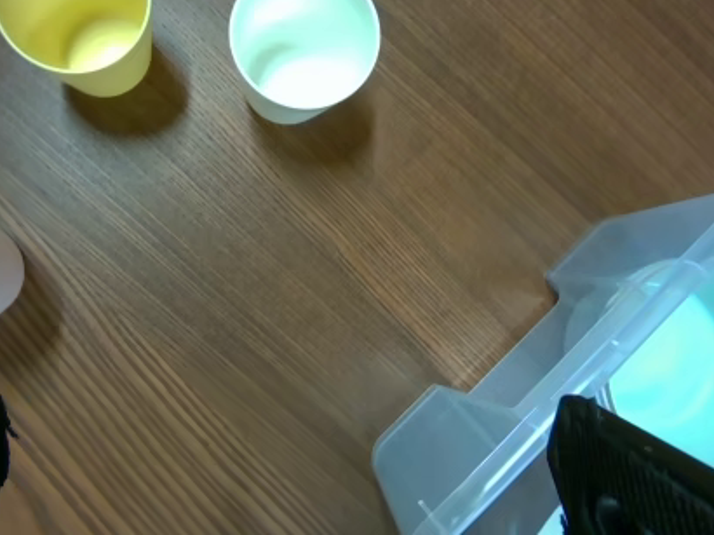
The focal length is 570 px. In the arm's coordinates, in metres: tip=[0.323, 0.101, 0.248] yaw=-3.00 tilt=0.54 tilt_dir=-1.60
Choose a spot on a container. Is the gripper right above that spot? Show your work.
Container: at (474, 464)
Where the gripper would land: (238, 306)
Offset right in the picture: about 0.100 m
Offset up in the picture: about -0.058 m
Picture right, in the arm's axes = (cos(yaw), sin(yaw)) = (cos(-3.00), sin(-3.00)) = (-0.990, -0.141)
Picture up, in the arm's axes = (-sin(yaw), cos(yaw)) = (0.141, -0.990)
Move = offset right * picture right + offset up * picture up = 0.100 * (-0.990, -0.141) + (-0.058) * (0.141, -0.990) = (-0.107, 0.043) m
New position = tip + move = (0.323, 0.101) + (-0.107, 0.043) = (0.216, 0.144) m
Length of the move = sqrt((-0.107)^2 + 0.043^2) = 0.115 m
Lined up (within 0.02 m)? 0.115 >= 0.02, so no
